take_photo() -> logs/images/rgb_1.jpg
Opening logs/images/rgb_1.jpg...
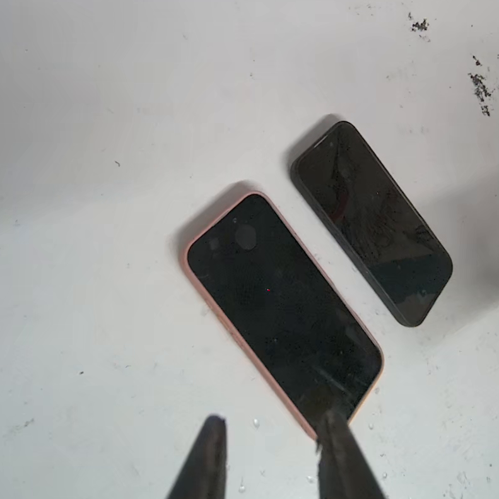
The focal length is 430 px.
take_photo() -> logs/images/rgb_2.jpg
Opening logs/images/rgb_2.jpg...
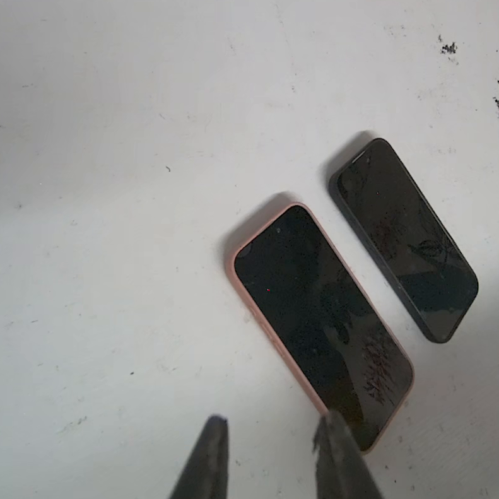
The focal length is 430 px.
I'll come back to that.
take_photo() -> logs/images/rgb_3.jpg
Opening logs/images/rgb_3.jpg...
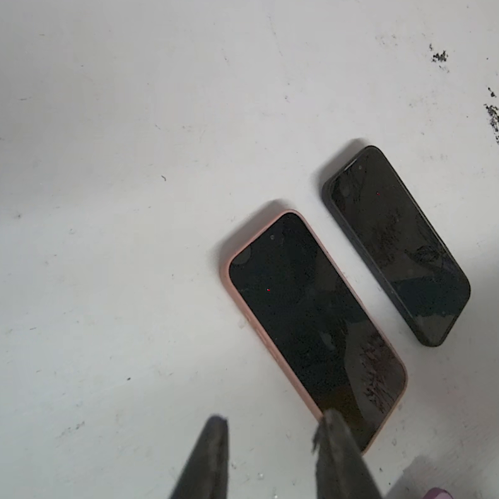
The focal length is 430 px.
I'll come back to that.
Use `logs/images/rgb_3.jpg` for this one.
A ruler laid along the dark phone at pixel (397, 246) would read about 15.0cm.
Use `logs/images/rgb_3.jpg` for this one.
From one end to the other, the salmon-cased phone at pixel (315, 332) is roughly 14.6cm.
